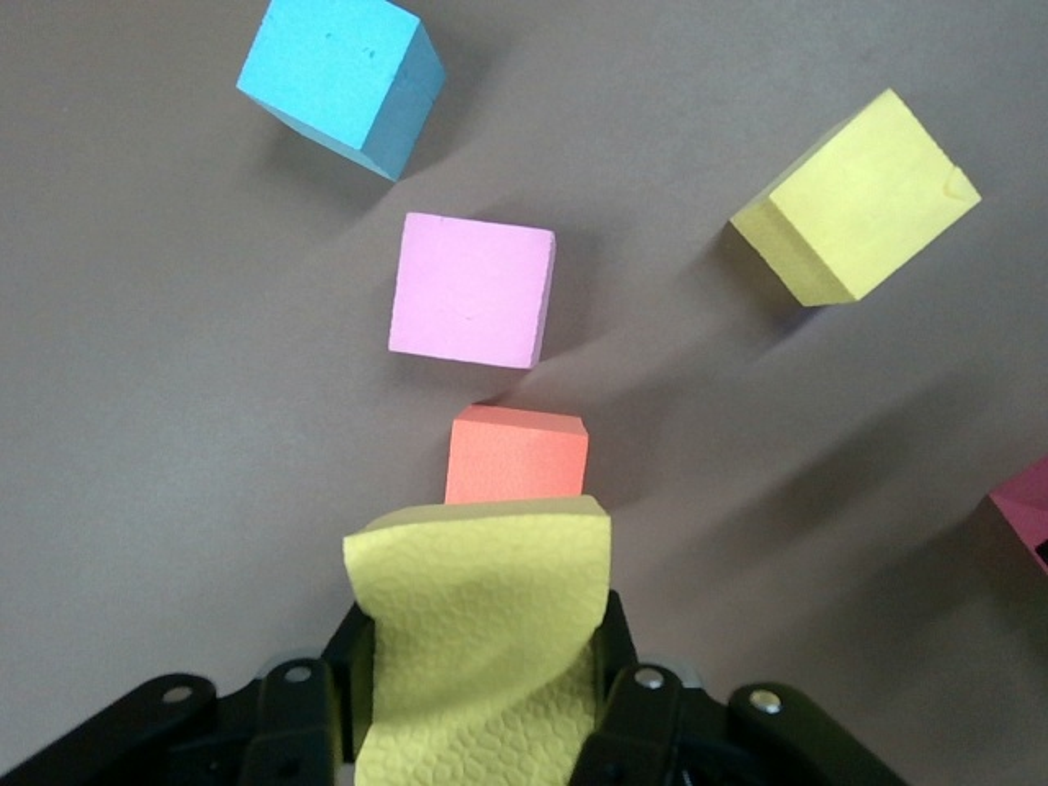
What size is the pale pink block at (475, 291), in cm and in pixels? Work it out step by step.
Real span ≈ 6.5 cm
Edge pixels: (396, 281), (547, 301)
Span in the image = √((547 - 396)² + (301 - 281)²) = 152 px
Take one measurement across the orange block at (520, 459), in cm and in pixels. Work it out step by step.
Real span ≈ 5.8 cm
Edge pixels: (451, 452), (583, 466)
Span in the image = √((583 - 451)² + (466 - 452)²) = 133 px
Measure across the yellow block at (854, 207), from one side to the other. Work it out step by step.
Real span ≈ 6.1 cm
Edge pixels: (809, 152), (902, 264)
Span in the image = √((902 - 809)² + (264 - 152)²) = 146 px
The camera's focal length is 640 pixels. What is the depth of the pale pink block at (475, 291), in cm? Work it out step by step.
Distance = focal length × real span / span in the image = 640 × 6.5 / 152 = 27.4 cm
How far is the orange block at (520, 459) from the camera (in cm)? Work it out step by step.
Distance = focal length × real span / span in the image = 640 × 5.8 / 133 = 27.9 cm
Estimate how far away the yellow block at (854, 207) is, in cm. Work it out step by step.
Distance = focal length × real span / span in the image = 640 × 6.1 / 146 = 26.7 cm
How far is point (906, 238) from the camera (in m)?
0.261
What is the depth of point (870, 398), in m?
0.327
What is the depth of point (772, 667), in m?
0.346
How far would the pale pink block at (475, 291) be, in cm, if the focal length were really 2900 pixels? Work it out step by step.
Distance = focal length × real span / span in the image = 2900 × 6.5 / 152 = 124.0 cm
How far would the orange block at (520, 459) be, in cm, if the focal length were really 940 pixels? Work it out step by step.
Distance = focal length × real span / span in the image = 940 × 5.8 / 133 = 41.0 cm
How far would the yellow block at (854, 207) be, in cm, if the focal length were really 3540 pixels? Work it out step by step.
Distance = focal length × real span / span in the image = 3540 × 6.1 / 146 = 147.9 cm
